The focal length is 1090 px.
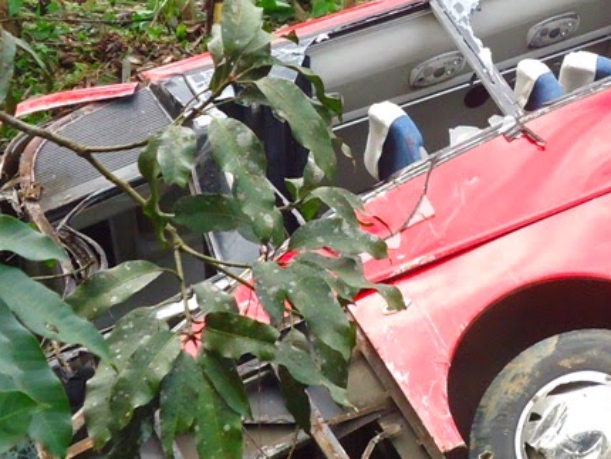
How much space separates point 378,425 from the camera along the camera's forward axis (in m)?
3.13

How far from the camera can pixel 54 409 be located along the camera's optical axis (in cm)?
152

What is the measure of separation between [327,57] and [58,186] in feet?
3.96

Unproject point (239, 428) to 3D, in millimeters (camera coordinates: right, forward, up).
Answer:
(-108, 1891, -334)

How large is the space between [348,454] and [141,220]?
162 cm

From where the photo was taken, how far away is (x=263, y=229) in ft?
6.62

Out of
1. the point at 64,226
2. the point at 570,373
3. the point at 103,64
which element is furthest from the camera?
the point at 103,64

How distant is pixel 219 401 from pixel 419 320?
149 centimetres

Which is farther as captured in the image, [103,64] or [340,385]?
[103,64]

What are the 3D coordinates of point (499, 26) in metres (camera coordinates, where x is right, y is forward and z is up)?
(0.86, 4.75, 0.90)

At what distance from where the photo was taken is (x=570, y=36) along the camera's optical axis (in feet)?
16.2

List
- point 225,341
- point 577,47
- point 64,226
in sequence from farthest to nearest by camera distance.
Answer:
point 577,47, point 64,226, point 225,341

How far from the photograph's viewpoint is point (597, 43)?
501cm

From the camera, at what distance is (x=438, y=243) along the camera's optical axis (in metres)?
3.45

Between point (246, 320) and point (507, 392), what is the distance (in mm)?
1428

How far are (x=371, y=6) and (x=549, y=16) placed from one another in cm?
84

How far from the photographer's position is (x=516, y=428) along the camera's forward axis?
311cm

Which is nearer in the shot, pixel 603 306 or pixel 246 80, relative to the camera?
pixel 246 80

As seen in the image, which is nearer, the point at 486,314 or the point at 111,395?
the point at 111,395

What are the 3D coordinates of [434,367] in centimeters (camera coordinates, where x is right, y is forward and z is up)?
(37, 316, -40)

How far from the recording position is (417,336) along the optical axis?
324 centimetres

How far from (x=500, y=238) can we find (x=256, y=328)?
5.30 ft

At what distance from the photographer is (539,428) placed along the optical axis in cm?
309
